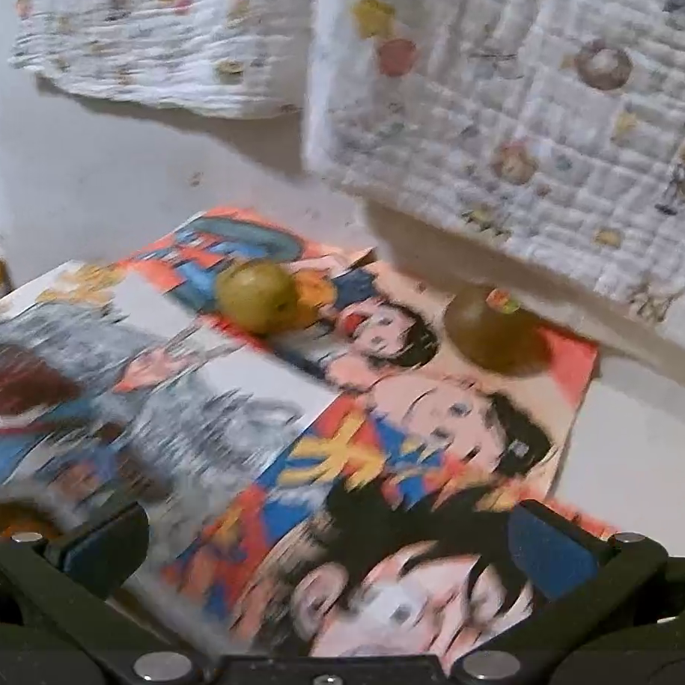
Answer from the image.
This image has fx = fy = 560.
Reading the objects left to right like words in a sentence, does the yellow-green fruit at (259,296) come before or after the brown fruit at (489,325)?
Before.
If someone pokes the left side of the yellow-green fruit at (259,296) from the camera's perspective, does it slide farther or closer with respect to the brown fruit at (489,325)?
Closer.
